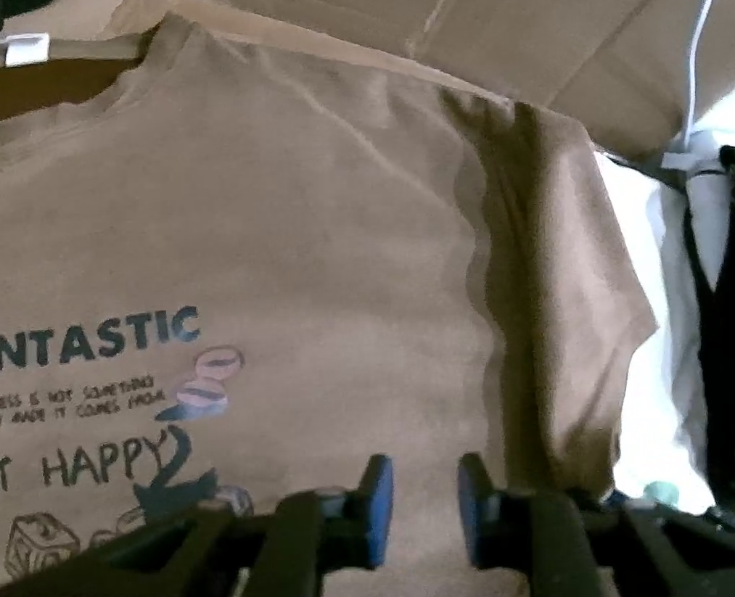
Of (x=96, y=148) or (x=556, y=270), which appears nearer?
(x=96, y=148)

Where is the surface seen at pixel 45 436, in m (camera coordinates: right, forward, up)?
(-0.122, 0.169, -0.048)

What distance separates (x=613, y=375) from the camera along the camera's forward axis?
0.27 meters

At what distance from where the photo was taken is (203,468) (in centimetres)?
18.6

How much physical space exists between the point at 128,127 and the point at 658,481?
1.145 feet

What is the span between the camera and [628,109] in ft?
1.27

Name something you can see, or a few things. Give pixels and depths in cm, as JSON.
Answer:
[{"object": "brown T-shirt", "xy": [282, 234], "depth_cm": 24.3}]

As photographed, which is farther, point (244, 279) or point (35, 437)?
point (244, 279)

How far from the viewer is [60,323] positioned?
18.8cm

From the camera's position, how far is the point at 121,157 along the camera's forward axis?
227 millimetres

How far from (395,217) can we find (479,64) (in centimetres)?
18.9

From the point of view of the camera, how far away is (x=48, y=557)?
15.0 centimetres

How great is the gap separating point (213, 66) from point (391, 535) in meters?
0.25

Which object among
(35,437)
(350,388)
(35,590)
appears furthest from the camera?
(350,388)

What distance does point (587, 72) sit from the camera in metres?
0.37

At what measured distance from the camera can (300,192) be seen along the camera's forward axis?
257mm

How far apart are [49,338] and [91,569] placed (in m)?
0.15

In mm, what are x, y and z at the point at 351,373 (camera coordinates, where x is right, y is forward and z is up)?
(-7, 224, -31)
